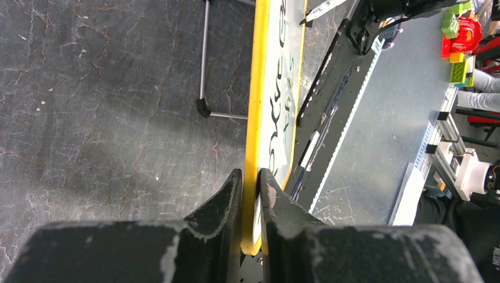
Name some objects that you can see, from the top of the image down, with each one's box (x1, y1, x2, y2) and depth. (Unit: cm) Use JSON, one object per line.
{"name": "metal rod stand", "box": [196, 0, 255, 120], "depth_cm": 32.3}
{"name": "yellow toy block", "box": [449, 52, 465, 63], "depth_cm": 73.3}
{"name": "green toy block", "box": [450, 61, 468, 84], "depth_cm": 76.3}
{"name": "white paper sheet", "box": [389, 163, 425, 226], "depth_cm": 70.3}

